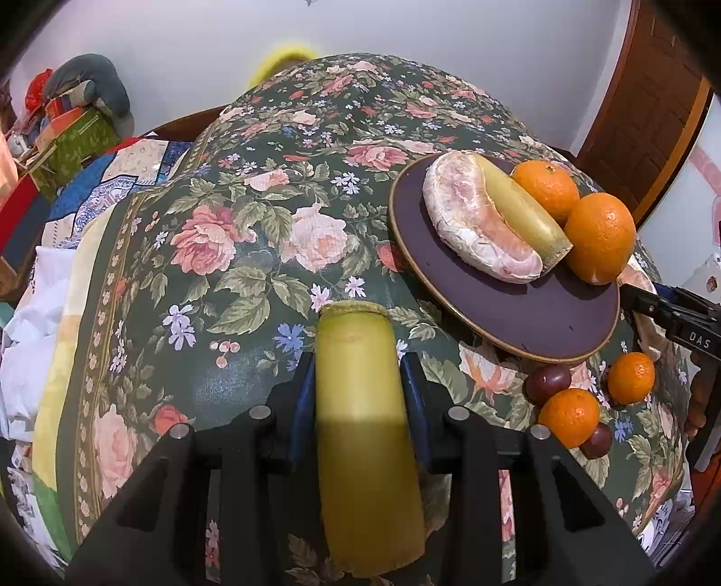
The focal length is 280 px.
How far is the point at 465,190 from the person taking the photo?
161 mm

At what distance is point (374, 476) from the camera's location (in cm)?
7.5

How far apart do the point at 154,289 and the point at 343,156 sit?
0.19 metres

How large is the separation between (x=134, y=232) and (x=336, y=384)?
211 millimetres

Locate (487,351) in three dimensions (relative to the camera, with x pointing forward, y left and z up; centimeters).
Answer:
(13.7, -6.8, -3.3)

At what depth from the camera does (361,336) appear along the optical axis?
10.3 cm

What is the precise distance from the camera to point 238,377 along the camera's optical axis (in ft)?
0.37

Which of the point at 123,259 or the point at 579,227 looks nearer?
the point at 579,227

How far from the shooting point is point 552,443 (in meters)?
0.06

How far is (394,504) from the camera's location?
7.0cm

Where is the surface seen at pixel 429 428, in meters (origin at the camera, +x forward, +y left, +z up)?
(0.073, -0.020, -0.041)

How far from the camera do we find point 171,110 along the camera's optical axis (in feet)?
3.04

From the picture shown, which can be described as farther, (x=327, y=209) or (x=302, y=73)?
(x=302, y=73)

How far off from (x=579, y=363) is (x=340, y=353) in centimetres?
15.0

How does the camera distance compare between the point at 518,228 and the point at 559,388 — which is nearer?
the point at 559,388

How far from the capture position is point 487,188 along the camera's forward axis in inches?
6.48

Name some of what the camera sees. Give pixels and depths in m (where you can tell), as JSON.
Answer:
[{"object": "wooden door", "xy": [654, 104]}, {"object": "dark purple plate", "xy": [532, 316], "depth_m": 0.147}, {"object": "yellow-green pomelo rind wedge", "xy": [365, 442], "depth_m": 0.081}, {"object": "large orange", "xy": [600, 237]}]

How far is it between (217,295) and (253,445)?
0.317 feet
